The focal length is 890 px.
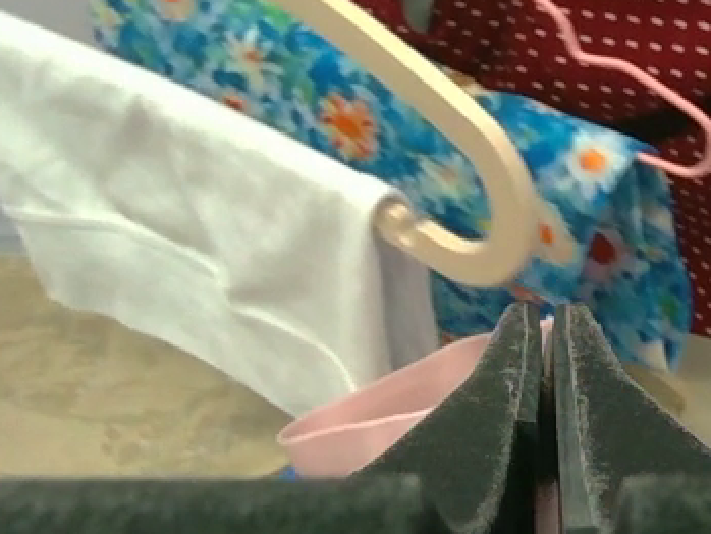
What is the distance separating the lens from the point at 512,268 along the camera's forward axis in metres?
0.298

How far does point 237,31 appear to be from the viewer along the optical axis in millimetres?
496

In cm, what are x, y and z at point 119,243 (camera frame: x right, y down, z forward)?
(-12.3, -1.3, 51.6)

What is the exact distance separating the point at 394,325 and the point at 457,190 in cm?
7.8

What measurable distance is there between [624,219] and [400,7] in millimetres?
148

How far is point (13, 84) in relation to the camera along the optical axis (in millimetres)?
473

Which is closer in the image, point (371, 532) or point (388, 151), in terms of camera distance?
point (371, 532)

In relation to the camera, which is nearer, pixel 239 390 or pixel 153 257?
pixel 153 257

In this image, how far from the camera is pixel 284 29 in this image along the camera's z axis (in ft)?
1.566

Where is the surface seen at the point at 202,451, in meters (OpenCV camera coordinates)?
(-0.110, 0.140, 0.722)

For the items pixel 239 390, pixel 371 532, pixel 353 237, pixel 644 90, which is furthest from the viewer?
pixel 239 390

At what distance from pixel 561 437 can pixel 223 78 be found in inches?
17.95

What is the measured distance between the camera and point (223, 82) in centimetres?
51.9

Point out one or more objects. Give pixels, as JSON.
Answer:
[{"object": "pink cloth", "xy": [369, 429]}]

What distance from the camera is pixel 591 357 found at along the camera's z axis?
0.111 meters

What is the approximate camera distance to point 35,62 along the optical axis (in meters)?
0.449

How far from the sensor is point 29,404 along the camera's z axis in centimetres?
77.9

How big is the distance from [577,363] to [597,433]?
0.022 meters
